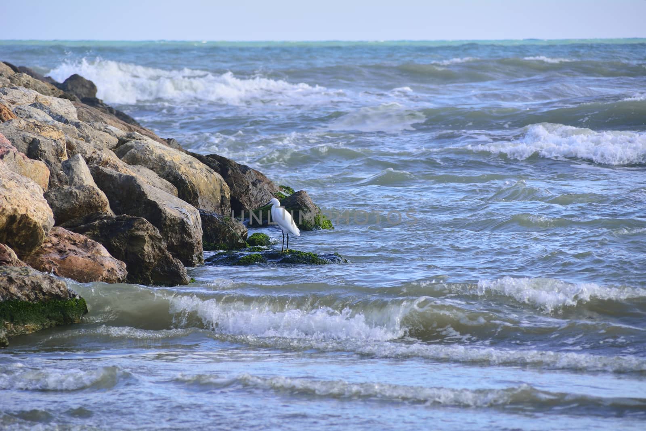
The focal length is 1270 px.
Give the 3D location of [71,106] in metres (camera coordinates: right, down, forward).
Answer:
(-3.52, -1.53, 17.78)

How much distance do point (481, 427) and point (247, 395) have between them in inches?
59.2

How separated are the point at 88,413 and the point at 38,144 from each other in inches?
238

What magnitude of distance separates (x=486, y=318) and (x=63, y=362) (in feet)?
11.4

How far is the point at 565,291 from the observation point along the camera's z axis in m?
11.0

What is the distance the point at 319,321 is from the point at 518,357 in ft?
6.73

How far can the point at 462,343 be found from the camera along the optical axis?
376 inches

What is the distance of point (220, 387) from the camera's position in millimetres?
7629

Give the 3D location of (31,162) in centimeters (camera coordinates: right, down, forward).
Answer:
(-265, -48, 1154)

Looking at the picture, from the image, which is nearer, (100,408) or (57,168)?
(100,408)

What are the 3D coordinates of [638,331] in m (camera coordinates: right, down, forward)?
(2.35, 0.87, 9.48)

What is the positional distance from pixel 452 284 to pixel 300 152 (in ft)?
52.0

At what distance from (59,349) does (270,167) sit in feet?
53.0

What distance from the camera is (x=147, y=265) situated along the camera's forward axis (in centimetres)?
1159

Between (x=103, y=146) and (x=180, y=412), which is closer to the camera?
(x=180, y=412)

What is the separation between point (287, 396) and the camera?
7.39 metres

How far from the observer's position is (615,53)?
2564 inches

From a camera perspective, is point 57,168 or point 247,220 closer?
point 57,168

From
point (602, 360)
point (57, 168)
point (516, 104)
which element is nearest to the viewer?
point (602, 360)

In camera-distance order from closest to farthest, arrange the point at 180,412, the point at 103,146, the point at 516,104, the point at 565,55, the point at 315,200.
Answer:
the point at 180,412 < the point at 103,146 < the point at 315,200 < the point at 516,104 < the point at 565,55

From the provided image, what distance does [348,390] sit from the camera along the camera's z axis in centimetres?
746

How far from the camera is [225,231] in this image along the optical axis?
1453cm

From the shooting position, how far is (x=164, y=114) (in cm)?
3937
